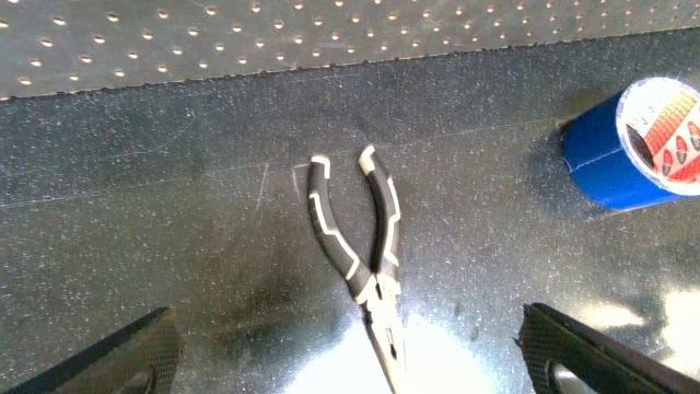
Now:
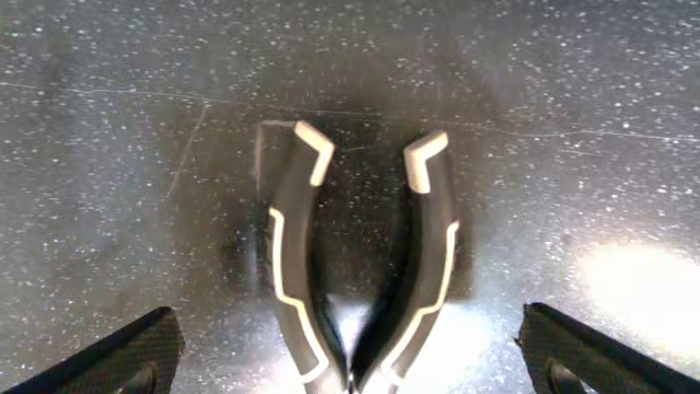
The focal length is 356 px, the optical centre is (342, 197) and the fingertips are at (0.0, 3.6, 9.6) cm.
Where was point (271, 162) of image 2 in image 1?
[302, 182]
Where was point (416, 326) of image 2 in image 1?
[392, 227]
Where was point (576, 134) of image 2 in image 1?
[426, 139]
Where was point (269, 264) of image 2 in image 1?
[316, 219]
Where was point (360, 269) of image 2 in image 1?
[357, 222]
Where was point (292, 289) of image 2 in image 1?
[331, 226]
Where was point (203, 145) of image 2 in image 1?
[269, 183]
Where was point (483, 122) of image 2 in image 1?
[386, 144]
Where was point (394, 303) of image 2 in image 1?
[379, 230]
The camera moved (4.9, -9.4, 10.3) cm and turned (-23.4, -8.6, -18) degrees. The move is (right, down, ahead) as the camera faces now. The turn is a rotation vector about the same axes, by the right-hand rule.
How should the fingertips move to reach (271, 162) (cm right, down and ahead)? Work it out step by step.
Same point in image 1: (302, 182)
Lens distortion: small
Without the rotation = (302, 182) rotated by (23.4, 8.6, 18) degrees = (386, 23)
Shift in y = 23 − 162 = -139 px
Pixels from centre = 23 − 197 = -174 px
Depth = (focal length × move down − pixels from centre × move ahead) / shift = (356 × (-9.4) − (-174) × 10.3) / (-139) = (-3346.4 − (-1792.2)) / (-139) = -1554.2 / (-139) = 11.2 cm
Right of the camera = (x − centre x) × depth / focal length = (271 − 342) × 11.2 / 356 = -2.2 cm
Down from the camera = (y − centre y) × depth / focal length = (162 − 197) × 11.2 / 356 = -1.1 cm
From the fingertips = (right, down, depth) − fingertips = (-2.2, -1.1, 11.2) − (0.0, 3.6, 9.6) = (-2.2, -4.7, 1.6) cm
Would closing now pinch that exact spot? no
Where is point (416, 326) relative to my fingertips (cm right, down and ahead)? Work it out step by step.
Same point in image 1: (392, 227)
Lens distortion: small
Without the rotation = (392, 227) rotated by (23.4, 8.6, 18) degrees = (462, 103)
Shift in y = 103 − 326 = -223 px
Pixels from centre = 103 − 197 = -94 px
Depth = (focal length × move down − pixels from centre × move ahead) / shift = (356 × (-9.4) − (-94) × 10.3) / (-223) = (-3346.4 − (-968.2)) / (-223) = -2378.2 / (-223) = 10.7 cm
Right of the camera = (x − centre x) × depth / focal length = (416 − 342) × 10.7 / 356 = 2.2 cm
Down from the camera = (y − centre y) × depth / focal length = (326 − 197) × 10.7 / 356 = 3.9 cm
From the fingertips = (right, down, depth) − fingertips = (2.2, 3.9, 10.7) − (0.0, 3.6, 9.6) = (2.2, 0.3, 1.1) cm
Would closing now pinch that exact spot? maybe
